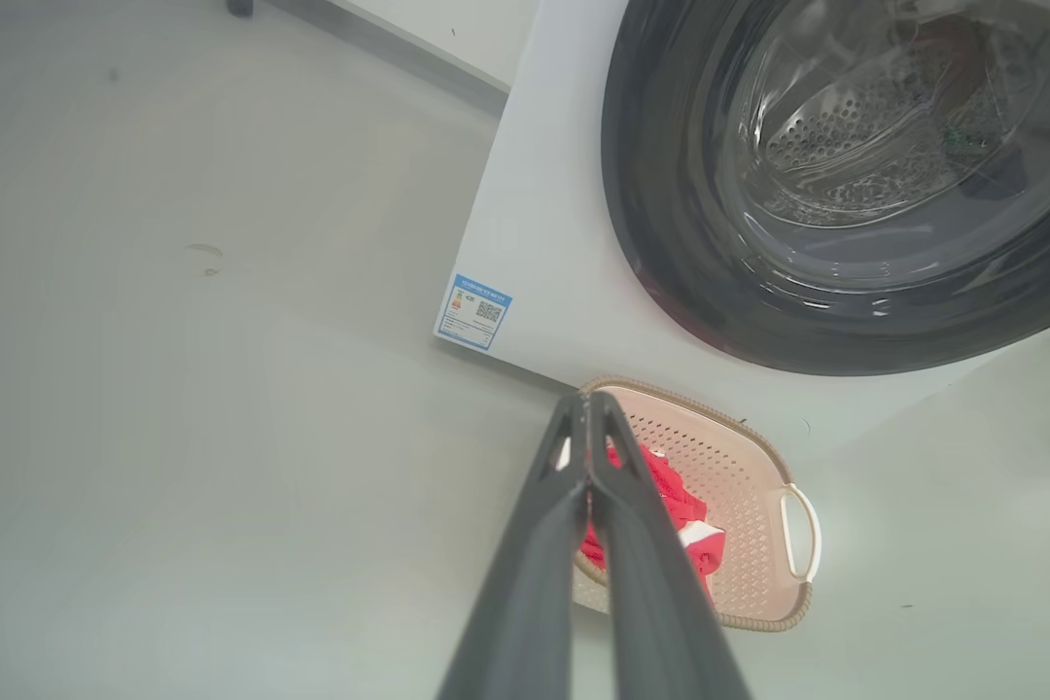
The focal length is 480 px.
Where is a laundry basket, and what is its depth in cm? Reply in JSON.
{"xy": [727, 463], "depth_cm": 64.3}
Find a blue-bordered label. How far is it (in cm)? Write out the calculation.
Position in the image: (476, 304)
Edges: (446, 303), (499, 325)
Apparent size = sqrt((499 - 446)**2 + (325 - 303)**2) = 57 px
Physical size ~ 6.9 cm
Distance from the camera = focal length * physical size / apparent size = 480 * 6.9 / 57 = 58.1 cm
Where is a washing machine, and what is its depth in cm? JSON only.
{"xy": [818, 191], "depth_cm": 44.9}
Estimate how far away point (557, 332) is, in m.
0.60
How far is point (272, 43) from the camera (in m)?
0.91
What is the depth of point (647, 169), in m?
0.40
